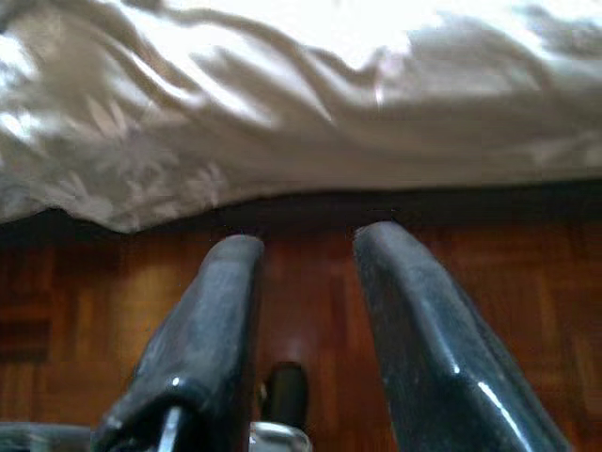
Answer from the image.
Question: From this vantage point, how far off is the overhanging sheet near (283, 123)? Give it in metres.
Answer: Close to 0.324 metres.

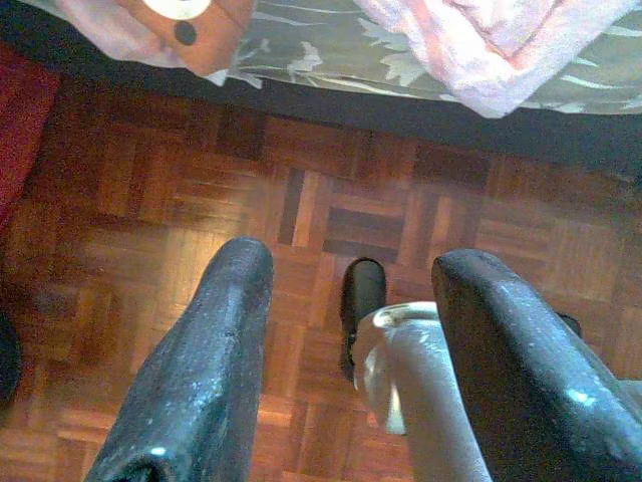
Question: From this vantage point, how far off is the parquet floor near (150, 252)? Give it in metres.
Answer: Close to 0.682 metres.

